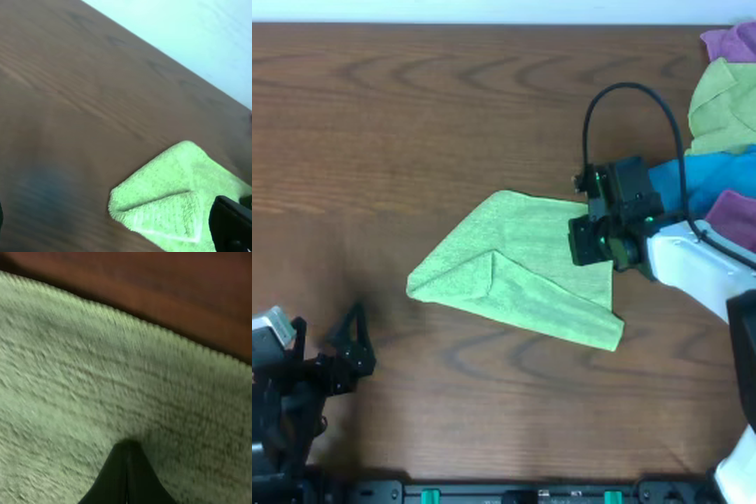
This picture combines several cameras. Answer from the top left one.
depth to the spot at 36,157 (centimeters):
24
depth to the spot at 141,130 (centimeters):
37
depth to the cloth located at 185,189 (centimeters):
35
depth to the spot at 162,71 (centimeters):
55
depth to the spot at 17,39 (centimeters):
32
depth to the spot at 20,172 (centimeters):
22
